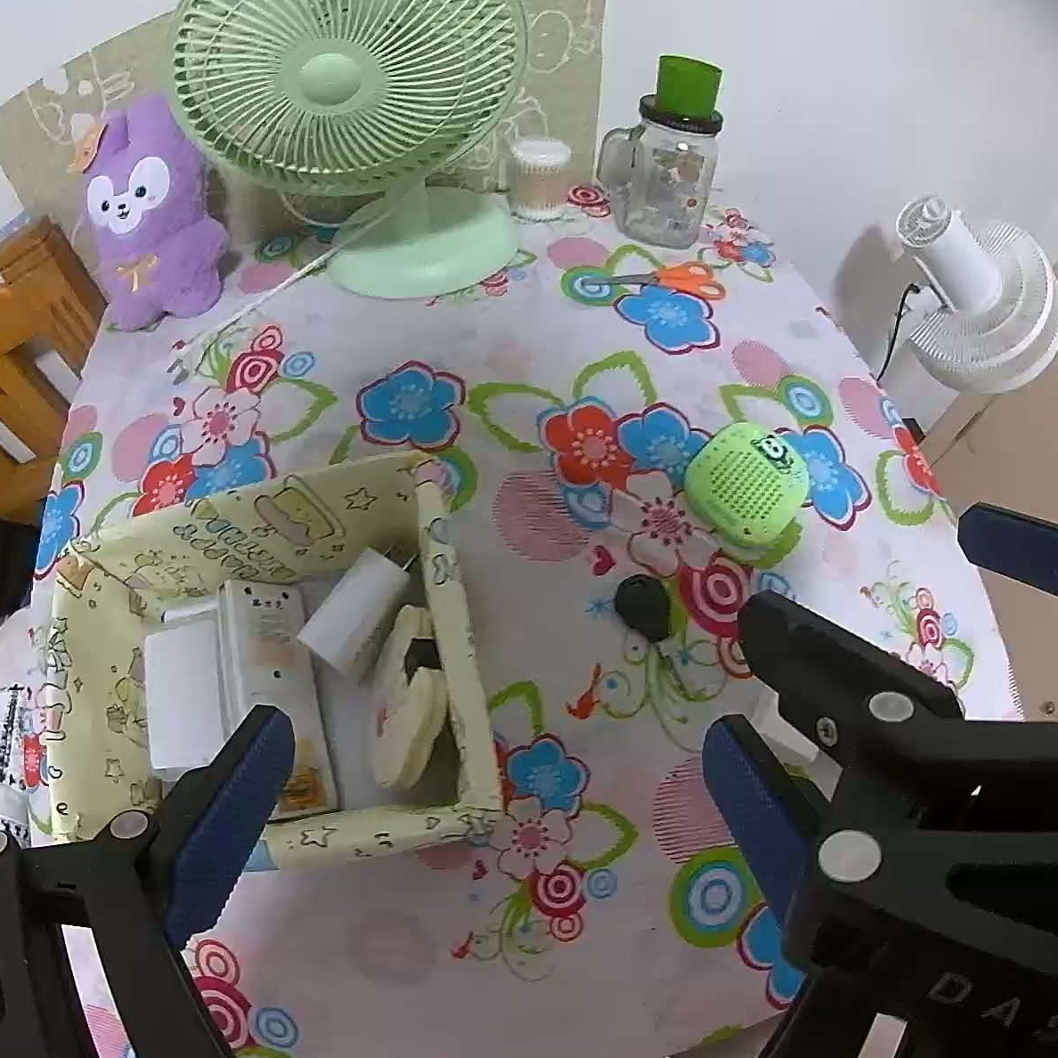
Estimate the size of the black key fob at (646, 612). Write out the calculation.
True size: about 4.0 cm
Edges: (629, 577), (661, 640)
Apparent size = sqrt((661 - 629)^2 + (640 - 577)^2) = 71 px
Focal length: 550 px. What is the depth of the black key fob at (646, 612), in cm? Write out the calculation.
Depth = focal length * true size / apparent size = 550 * 4.0 / 71 = 31.0 cm
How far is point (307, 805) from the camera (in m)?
0.231
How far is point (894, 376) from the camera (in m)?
0.942
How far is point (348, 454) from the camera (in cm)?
34.5
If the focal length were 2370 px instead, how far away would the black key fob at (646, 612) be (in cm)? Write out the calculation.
Depth = focal length * true size / apparent size = 2370 * 4.0 / 71 = 133.5 cm
